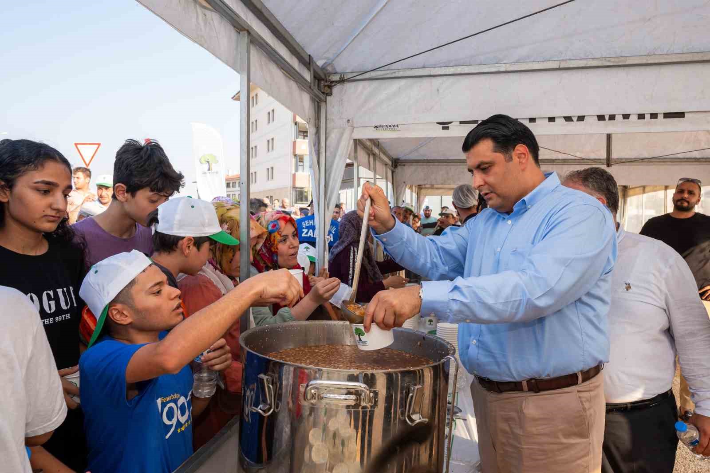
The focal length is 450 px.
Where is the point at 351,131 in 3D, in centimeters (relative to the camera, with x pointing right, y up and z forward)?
(-3, 88, 378)

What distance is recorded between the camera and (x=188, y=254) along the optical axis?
72.9 inches

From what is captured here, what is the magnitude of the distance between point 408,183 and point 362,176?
1.01 metres

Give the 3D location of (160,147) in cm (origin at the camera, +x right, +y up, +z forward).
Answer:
(-96, 44, 221)

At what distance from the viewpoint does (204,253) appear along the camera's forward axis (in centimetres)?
193

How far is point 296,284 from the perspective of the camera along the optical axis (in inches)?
51.0

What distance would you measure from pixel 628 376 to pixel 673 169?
26.6ft

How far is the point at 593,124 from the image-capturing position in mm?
3445

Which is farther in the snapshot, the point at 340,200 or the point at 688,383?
the point at 340,200

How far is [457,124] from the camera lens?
378 cm

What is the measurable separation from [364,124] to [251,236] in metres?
1.54

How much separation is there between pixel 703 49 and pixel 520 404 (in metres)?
2.85

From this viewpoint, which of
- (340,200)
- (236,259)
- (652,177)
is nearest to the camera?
(236,259)

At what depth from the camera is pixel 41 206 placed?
146cm

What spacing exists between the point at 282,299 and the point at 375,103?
8.59 feet

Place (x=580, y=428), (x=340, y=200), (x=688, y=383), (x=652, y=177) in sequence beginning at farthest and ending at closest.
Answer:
(x=340, y=200), (x=652, y=177), (x=688, y=383), (x=580, y=428)

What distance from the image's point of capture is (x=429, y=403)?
1.13 m

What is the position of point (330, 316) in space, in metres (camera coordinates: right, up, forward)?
(-0.15, -0.50, 2.82)

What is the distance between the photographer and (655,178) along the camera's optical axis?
8.46 metres

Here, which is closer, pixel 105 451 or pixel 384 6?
pixel 105 451

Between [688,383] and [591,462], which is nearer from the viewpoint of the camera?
[591,462]

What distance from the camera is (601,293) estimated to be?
5.22ft

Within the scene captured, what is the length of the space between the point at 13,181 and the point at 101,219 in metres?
0.62
